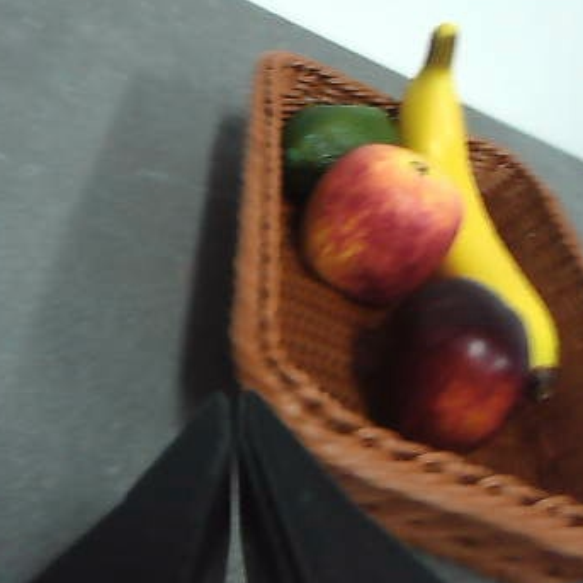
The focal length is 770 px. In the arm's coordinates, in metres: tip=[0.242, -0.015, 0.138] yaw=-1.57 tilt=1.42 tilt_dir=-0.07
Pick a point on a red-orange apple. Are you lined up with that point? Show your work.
Red-orange apple: at (379, 221)
Going straight down, the gripper lands: below the picture
Offset right in the picture ≈ 0.089 m
Offset up in the picture ≈ 0.202 m
Picture right, in the arm's axes = (cos(yaw), sin(yaw)) = (cos(-1.57), sin(-1.57)) = (0.001, -1.000)
Picture up, in the arm's axes = (-sin(yaw), cos(yaw)) = (1.000, 0.001)
Move = offset right * picture right + offset up * picture up = 0.089 * (0.001, -1.000) + 0.202 * (1.000, 0.001) = (0.202, -0.089) m
Target = tip + move = (0.242, -0.015) + (0.202, -0.089) = (0.444, -0.104) m
Distance to move = sqrt(0.202^2 + (-0.089)^2) = 0.221 m
Lined up (within 0.02 m)? 0.221 >= 0.02, so no
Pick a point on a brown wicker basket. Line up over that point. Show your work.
Brown wicker basket: at (308, 350)
Going straight down, the gripper lands: below the picture
Offset right in the picture ≈ 0.077 m
Offset up in the picture ≈ 0.166 m
Picture right, in the arm's axes = (cos(yaw), sin(yaw)) = (cos(-1.57), sin(-1.57)) = (0.001, -1.000)
Picture up, in the arm's axes = (-sin(yaw), cos(yaw)) = (1.000, 0.001)
Move = offset right * picture right + offset up * picture up = 0.077 * (0.001, -1.000) + 0.166 * (1.000, 0.001) = (0.166, -0.077) m
Target = tip + move = (0.242, -0.015) + (0.166, -0.077) = (0.408, -0.092) m
Distance to move = sqrt(0.166^2 + (-0.077)^2) = 0.183 m
Lined up before moving (within 0.02 m)? 0.183 >= 0.02, so no
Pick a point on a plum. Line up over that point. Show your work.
Plum: at (452, 362)
Going straight down, the gripper lands: below the picture
Offset right in the picture ≈ 0.110 m
Offset up in the picture ≈ 0.127 m
Picture right, in the arm's axes = (cos(yaw), sin(yaw)) = (cos(-1.57), sin(-1.57)) = (0.001, -1.000)
Picture up, in the arm's axes = (-sin(yaw), cos(yaw)) = (1.000, 0.001)
Move = offset right * picture right + offset up * picture up = 0.110 * (0.001, -1.000) + 0.127 * (1.000, 0.001) = (0.127, -0.110) m
Target = tip + move = (0.242, -0.015) + (0.127, -0.110) = (0.369, -0.125) m
Distance to move = sqrt(0.127^2 + (-0.110)^2) = 0.168 m
Lined up before moving (within 0.02 m)? 0.168 >= 0.02, so no
